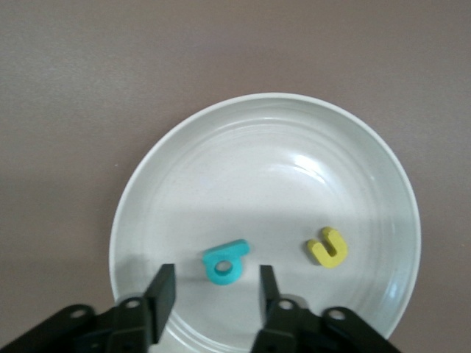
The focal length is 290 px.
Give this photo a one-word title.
Letters
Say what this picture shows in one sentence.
Two small letter-like pieces, one teal and one yellow, lie on a pale round plate with a black gripper's fingers in front of them.
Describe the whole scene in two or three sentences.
A round, pale plate sits on a plain brownish-grey surface, holding a teal piece with a hole in it and a yellow U-shaped piece. The two black fingers of a gripper reach in from the bottom of the photo, over the lower part of the plate.
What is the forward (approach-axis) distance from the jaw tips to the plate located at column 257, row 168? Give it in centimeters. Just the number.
3.5
